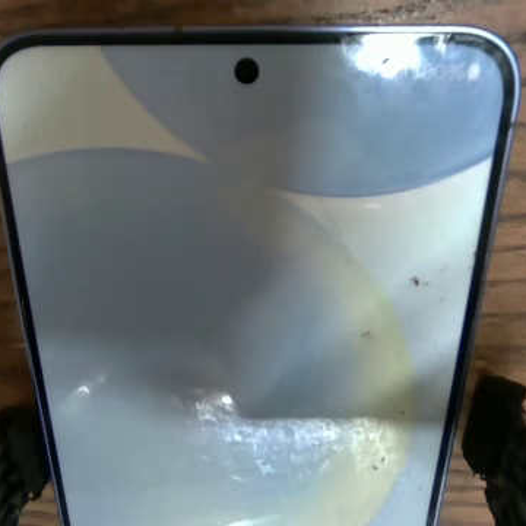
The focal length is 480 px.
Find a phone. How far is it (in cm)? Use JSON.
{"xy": [252, 170], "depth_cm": 6.7}
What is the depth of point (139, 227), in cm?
7.0
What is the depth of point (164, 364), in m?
0.079
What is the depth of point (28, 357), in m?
0.085
